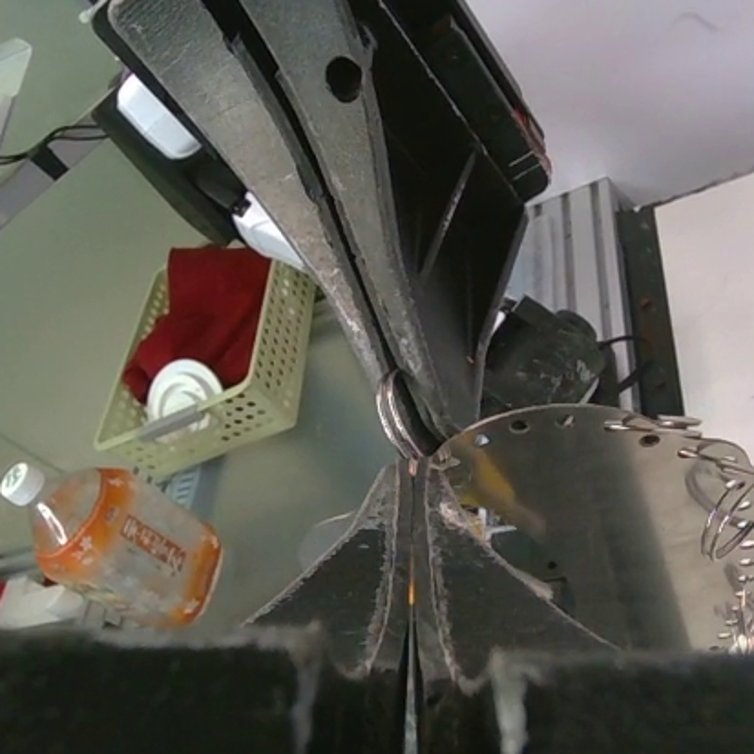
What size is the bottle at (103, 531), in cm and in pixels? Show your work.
True size: about 19.8 cm
Edges: (2, 480), (211, 587)
Apparent size = sqrt((211 - 2)^2 + (587 - 480)^2) = 235 px
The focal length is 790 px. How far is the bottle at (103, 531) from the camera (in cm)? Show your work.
Distance from the camera = focal length * true size / apparent size = 790 * 19.8 / 235 = 66.6 cm
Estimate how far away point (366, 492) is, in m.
0.690
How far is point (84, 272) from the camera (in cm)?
122.5
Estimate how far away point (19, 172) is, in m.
0.715
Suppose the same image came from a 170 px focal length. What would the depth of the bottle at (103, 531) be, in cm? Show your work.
Distance from the camera = focal length * true size / apparent size = 170 * 19.8 / 235 = 14.3 cm
